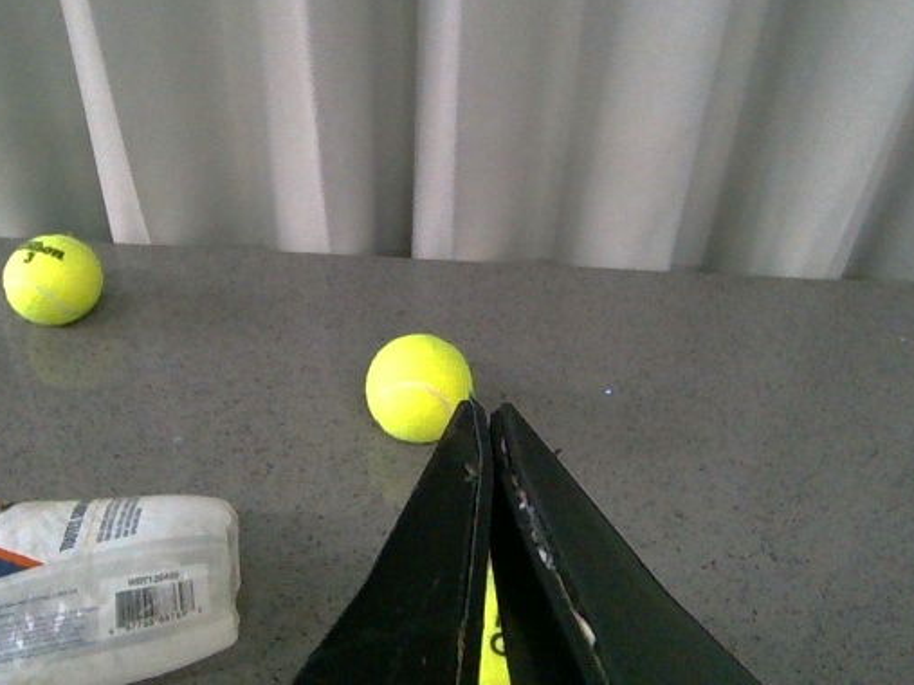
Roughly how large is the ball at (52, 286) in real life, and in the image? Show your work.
Real size ~ 6.9 cm
Edge pixels: (52, 235), (52, 325)
Size in pixels = 325 - 235 = 90 px
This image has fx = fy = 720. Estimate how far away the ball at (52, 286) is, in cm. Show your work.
Depth = focal length * real size / size in pixels = 720 * 6.9 / 90 = 55.2 cm
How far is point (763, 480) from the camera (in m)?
0.44
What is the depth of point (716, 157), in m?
0.63
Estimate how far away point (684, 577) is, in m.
0.38
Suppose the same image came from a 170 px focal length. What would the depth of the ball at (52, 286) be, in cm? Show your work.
Depth = focal length * real size / size in pixels = 170 * 6.9 / 90 = 13.0 cm
